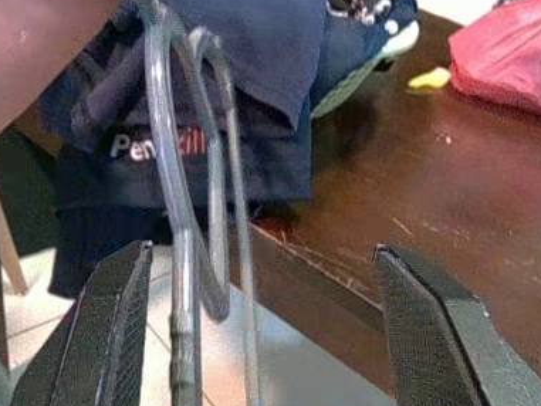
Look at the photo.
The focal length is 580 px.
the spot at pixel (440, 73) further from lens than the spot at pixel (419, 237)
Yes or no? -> Yes
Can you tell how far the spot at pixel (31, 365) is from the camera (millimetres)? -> 77mm
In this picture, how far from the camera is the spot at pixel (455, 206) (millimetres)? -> 442mm
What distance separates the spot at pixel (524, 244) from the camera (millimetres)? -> 419mm
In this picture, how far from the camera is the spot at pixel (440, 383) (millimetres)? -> 86mm
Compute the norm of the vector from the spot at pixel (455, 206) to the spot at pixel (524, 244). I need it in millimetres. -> 53mm
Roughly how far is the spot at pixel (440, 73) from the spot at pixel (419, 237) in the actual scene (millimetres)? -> 344mm
